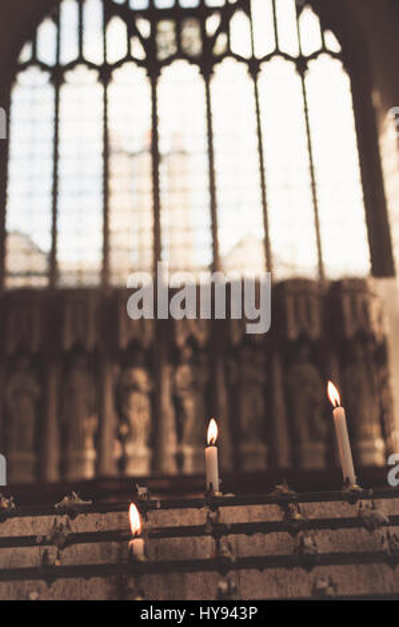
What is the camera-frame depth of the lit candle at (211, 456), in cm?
267.6
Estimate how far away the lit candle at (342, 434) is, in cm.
269.7
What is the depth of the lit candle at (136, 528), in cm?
228.5
